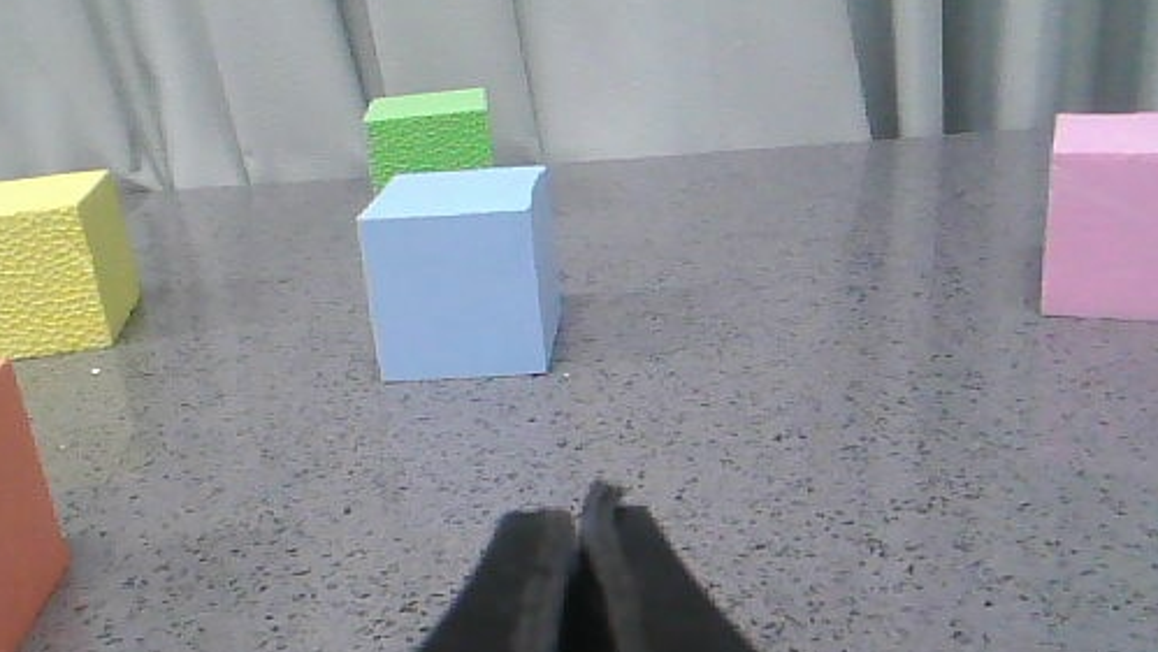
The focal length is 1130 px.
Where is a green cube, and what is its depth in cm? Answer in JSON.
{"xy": [423, 128], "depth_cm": 55.6}
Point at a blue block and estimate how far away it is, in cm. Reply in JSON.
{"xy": [456, 242], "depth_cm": 38.4}
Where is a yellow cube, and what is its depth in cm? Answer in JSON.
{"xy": [31, 267], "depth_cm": 45.0}
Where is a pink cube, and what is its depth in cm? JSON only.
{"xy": [1152, 221], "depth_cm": 38.2}
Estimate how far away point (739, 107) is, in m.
0.680
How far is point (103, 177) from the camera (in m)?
0.488
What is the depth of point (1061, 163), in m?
0.386
